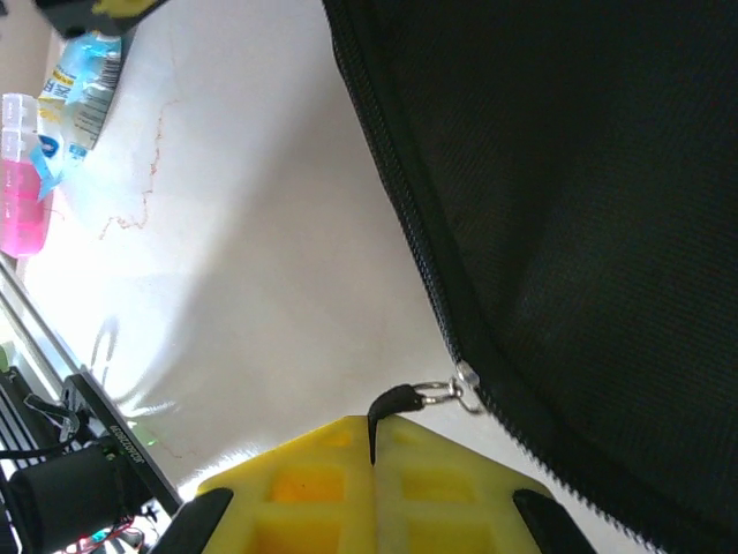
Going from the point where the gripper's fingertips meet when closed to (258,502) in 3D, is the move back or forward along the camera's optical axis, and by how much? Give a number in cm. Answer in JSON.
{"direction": "back", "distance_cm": 3.3}

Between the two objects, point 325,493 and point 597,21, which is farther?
point 597,21

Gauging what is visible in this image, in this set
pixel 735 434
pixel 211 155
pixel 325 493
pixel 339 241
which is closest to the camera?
pixel 325 493

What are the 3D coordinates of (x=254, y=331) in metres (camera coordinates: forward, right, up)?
(0.262, -0.065, -0.032)

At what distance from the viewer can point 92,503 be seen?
31.0cm

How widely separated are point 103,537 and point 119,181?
0.266 m

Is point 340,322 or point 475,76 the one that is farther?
point 340,322

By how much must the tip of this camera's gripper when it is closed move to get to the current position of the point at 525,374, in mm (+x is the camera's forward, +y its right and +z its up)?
(79, 59, -4)

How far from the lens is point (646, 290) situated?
153mm

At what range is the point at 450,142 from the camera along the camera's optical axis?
180mm

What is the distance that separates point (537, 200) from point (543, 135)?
24mm

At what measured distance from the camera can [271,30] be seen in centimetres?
24.2

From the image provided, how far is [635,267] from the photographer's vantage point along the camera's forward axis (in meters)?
0.154

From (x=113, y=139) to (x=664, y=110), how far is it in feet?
1.155

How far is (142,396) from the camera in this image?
33.6 centimetres

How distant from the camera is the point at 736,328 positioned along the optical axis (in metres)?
0.140

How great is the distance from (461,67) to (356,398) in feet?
0.506

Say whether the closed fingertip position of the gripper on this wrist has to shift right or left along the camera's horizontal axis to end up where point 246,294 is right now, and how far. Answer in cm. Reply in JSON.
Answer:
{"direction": "left", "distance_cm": 7.2}

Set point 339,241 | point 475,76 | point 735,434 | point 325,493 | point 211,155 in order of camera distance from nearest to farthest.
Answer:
point 325,493
point 735,434
point 475,76
point 339,241
point 211,155

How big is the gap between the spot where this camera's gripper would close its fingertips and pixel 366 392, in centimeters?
12.6

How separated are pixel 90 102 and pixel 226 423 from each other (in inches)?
9.91

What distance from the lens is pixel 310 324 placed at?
0.236m

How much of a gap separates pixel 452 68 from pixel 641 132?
0.072 metres

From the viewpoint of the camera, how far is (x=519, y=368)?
0.174 metres

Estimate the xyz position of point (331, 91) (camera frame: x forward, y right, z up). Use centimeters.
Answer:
(22.1, -1.7, 9.0)

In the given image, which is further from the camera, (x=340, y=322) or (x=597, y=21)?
(x=340, y=322)

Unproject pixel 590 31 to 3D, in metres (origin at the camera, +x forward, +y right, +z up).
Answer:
(0.155, 0.078, 0.085)
